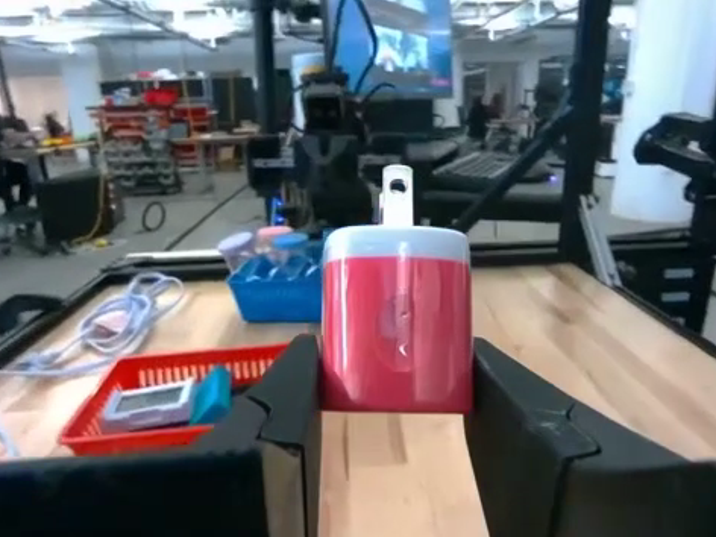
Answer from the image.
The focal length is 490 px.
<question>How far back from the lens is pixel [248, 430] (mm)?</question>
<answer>66</answer>
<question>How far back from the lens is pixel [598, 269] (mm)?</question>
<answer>698</answer>
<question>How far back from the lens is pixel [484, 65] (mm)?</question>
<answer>4618</answer>
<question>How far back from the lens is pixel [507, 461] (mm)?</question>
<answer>77</answer>
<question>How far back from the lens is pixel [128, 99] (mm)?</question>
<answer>4784</answer>
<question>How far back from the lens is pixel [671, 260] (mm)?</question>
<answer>773</answer>
